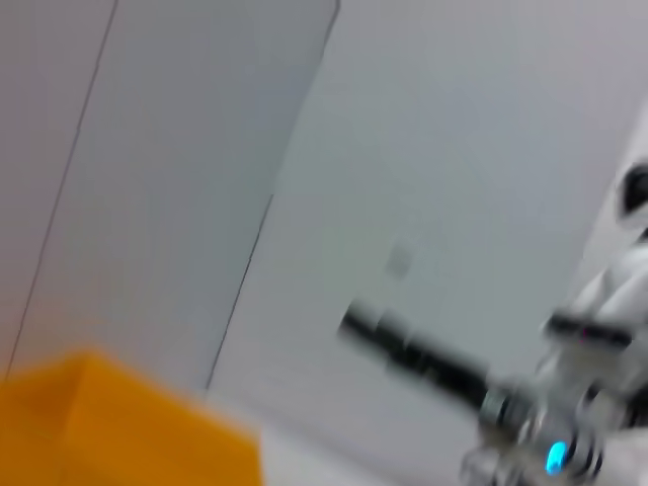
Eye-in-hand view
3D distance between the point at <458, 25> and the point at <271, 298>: 42.7 cm
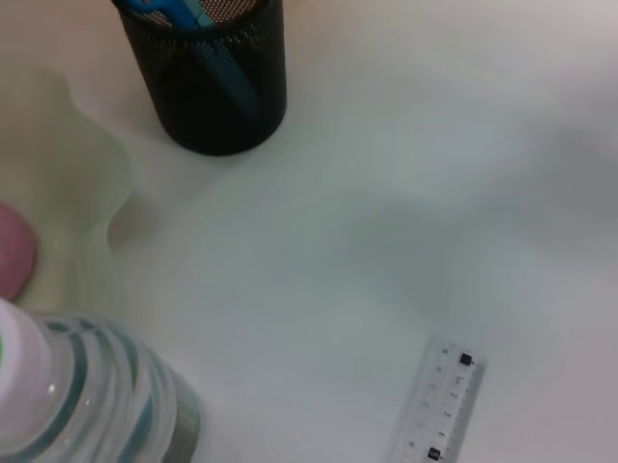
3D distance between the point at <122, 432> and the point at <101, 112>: 24.4 cm
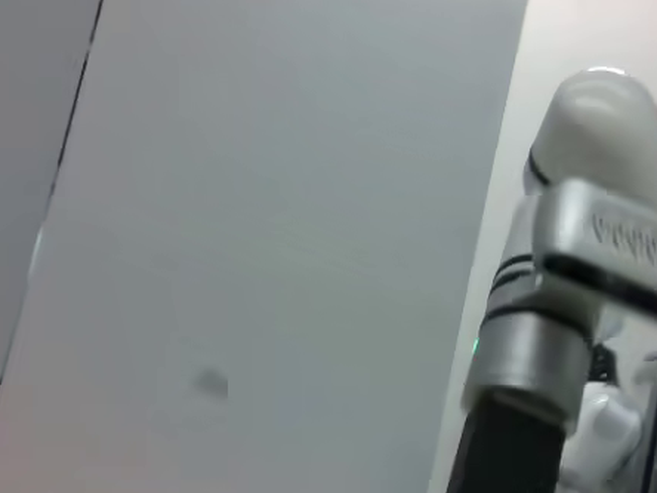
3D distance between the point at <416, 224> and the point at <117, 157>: 29.2 cm
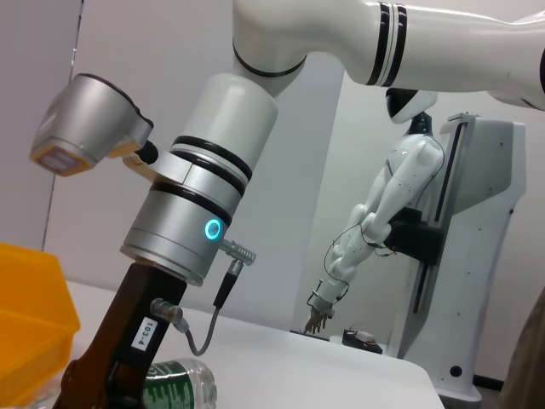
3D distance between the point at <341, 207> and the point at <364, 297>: 46.4 cm
